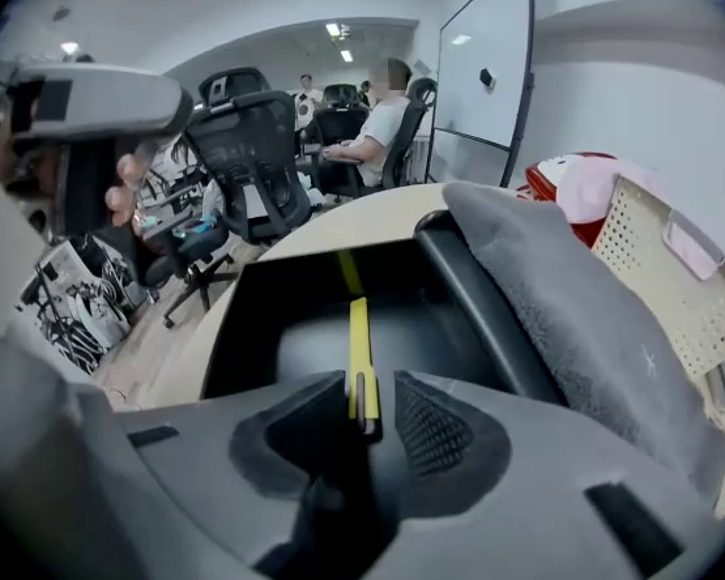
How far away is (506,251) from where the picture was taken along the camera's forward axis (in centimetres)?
8.0

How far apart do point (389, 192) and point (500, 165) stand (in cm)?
114.6

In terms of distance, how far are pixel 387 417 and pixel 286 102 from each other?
91.8 cm

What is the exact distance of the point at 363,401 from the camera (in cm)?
10.2

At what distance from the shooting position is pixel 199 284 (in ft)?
3.482

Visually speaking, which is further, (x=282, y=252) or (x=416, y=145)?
(x=416, y=145)

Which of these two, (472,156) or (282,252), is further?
(472,156)

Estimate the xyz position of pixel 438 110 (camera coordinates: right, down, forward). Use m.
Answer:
(0.617, -1.461, 1.169)

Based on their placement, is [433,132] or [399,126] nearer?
[399,126]

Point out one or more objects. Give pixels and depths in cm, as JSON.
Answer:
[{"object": "yellow utility knife", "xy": [358, 333], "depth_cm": 13.4}, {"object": "black box", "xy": [244, 325], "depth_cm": 11.8}]

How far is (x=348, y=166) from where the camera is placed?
1067 millimetres

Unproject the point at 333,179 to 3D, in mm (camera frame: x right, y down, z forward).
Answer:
(-192, -718, 1160)

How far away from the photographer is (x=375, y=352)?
12.9 cm

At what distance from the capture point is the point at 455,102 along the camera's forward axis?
34.51 inches

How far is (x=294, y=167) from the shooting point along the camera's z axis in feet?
2.559

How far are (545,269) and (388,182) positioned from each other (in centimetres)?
128.0

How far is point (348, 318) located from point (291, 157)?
89.3 cm

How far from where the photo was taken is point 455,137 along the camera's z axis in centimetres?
145.5
